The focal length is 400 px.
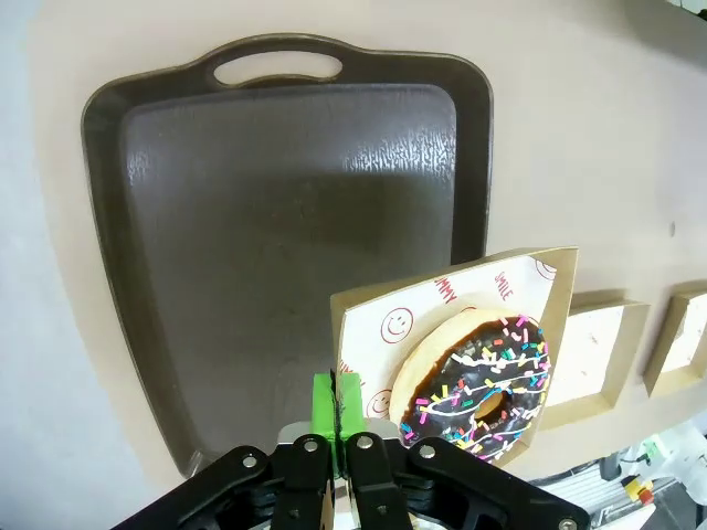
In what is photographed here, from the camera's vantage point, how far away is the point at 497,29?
256 mm

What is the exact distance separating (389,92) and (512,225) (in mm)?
152

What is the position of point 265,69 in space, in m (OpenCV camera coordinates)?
(-0.056, -0.143, 0.253)

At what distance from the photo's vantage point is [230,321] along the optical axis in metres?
0.327

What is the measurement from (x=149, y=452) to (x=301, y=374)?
0.216 m

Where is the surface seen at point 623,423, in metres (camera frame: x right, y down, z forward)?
(0.406, 0.220, 0.458)

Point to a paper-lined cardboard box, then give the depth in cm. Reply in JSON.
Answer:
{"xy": [464, 292], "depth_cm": 16.6}

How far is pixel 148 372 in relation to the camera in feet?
1.080

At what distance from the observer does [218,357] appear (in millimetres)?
340

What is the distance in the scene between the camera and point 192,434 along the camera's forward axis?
0.376m

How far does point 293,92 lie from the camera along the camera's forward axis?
26.2 centimetres

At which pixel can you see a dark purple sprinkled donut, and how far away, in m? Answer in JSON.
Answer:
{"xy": [486, 381], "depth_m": 0.162}

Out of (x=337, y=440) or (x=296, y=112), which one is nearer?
(x=337, y=440)

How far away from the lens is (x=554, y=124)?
0.288 m

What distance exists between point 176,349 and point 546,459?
481mm

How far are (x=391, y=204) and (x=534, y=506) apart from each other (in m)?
0.251

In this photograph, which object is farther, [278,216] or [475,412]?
[278,216]

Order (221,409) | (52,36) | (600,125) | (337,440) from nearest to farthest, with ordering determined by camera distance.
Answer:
(337,440) < (52,36) < (600,125) < (221,409)

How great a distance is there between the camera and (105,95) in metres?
0.228
